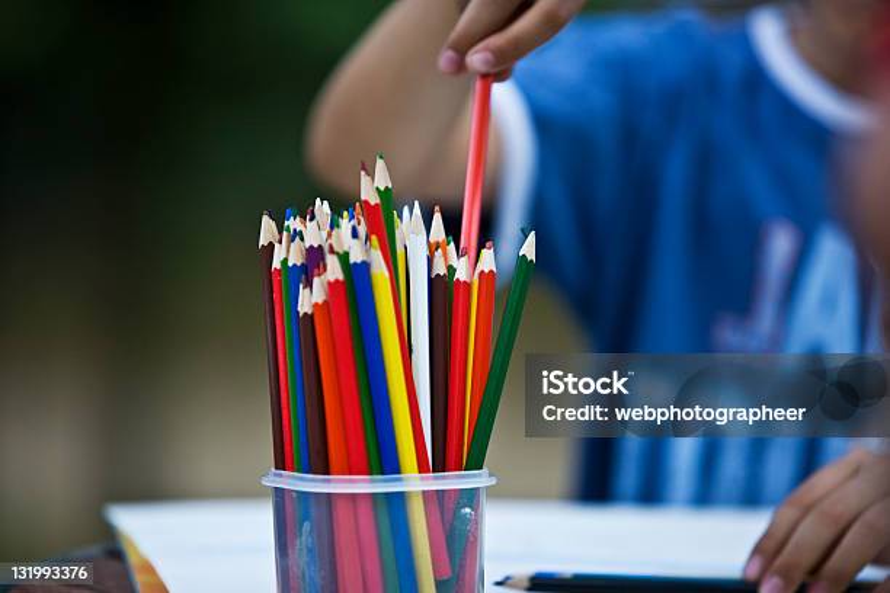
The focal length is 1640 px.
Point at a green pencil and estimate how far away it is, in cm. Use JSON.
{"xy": [290, 332], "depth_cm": 59.6}
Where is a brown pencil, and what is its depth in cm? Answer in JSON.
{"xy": [271, 342], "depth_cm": 60.9}
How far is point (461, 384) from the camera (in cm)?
60.1
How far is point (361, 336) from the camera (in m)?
0.580
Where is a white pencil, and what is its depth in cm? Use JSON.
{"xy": [421, 316], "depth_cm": 59.6}
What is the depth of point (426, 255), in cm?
59.8
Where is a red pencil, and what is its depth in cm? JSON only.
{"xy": [410, 387], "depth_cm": 58.8}
